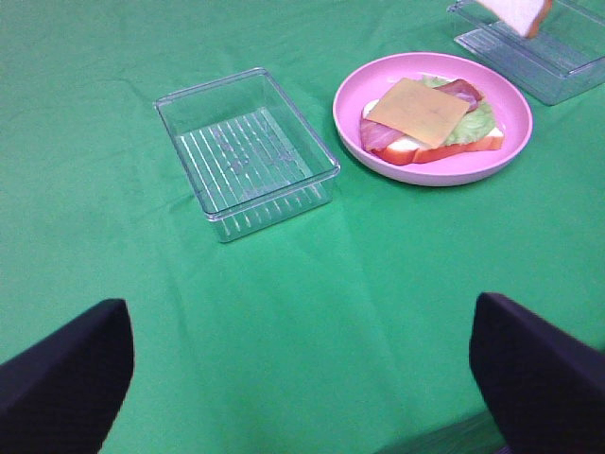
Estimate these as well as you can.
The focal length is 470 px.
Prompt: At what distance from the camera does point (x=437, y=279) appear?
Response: 40.7 cm

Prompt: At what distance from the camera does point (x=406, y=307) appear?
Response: 39.1 cm

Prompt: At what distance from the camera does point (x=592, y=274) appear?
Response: 40.5 cm

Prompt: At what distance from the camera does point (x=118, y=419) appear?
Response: 34.2 cm

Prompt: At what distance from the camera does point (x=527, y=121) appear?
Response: 49.4 cm

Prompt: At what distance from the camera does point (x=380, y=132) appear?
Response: 49.1 cm

